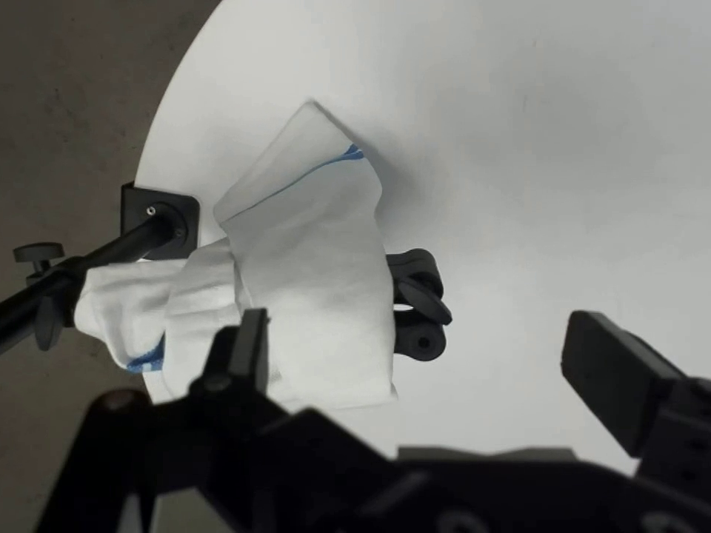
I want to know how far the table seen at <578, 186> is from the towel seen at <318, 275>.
Estimated: 12.7 inches.
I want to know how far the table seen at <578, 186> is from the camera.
That's 21.1 inches.
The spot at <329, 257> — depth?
About 13.1 inches from the camera.
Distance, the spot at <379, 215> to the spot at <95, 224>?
They're about 42.5 inches apart.
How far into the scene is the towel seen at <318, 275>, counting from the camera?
Close to 12.8 inches.
